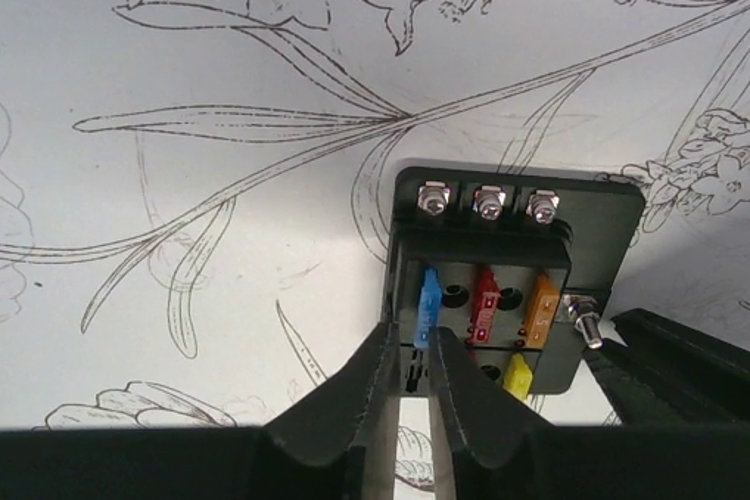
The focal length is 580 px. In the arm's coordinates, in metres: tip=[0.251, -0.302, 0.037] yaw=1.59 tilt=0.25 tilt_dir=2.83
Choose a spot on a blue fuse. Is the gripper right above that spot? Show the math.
Blue fuse: at (429, 301)
Where the gripper would land: (392, 304)
Error right in the picture ~ 0.010 m
Error up in the picture ~ 0.007 m
Picture right, in the arm's axes = (cos(yaw), sin(yaw)) = (cos(1.59), sin(1.59)) = (-0.019, 1.000)
Picture up, in the arm's axes = (-sin(yaw), cos(yaw)) = (-1.000, -0.019)
Move = error right * picture right + error up * picture up = 0.010 * (-0.019, 1.000) + 0.007 * (-1.000, -0.019) = (-0.007, 0.010) m
Goal = tip + move = (0.251, -0.302) + (-0.007, 0.010) = (0.244, -0.292) m
Distance to move = sqrt((-0.007)**2 + 0.010**2) = 0.012 m
Lined up (within 0.02 m)? 0.012 < 0.02, so yes
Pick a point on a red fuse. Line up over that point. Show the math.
Red fuse: at (485, 286)
Where the gripper would land: (392, 304)
Error right in the picture ~ 0.024 m
Error up in the picture ~ 0.009 m
Picture right, in the arm's axes = (cos(yaw), sin(yaw)) = (cos(1.59), sin(1.59)) = (-0.019, 1.000)
Picture up, in the arm's axes = (-sin(yaw), cos(yaw)) = (-1.000, -0.019)
Move = error right * picture right + error up * picture up = 0.024 * (-0.019, 1.000) + 0.009 * (-1.000, -0.019) = (-0.009, 0.024) m
Goal = tip + move = (0.251, -0.302) + (-0.009, 0.024) = (0.242, -0.278) m
Distance to move = sqrt((-0.009)**2 + 0.024**2) = 0.026 m
Lined up before the move (within 0.02 m)? 0.026 >= 0.02, so no
